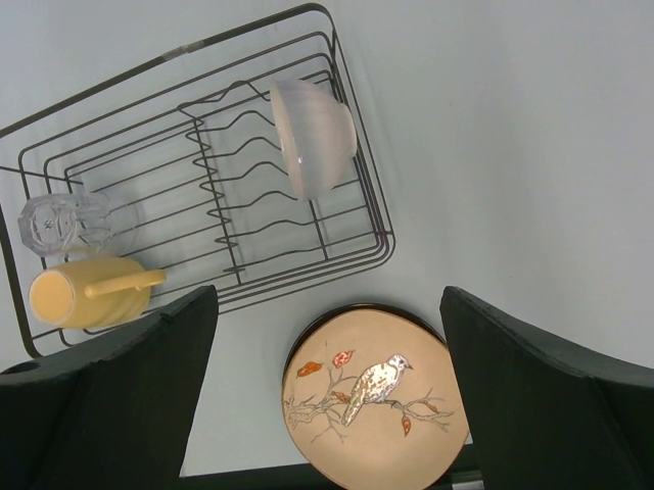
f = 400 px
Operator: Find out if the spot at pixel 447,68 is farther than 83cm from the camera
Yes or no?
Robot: no
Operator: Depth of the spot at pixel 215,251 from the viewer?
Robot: I'd say 48.7cm.
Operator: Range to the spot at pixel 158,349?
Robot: The depth is 10.0cm.
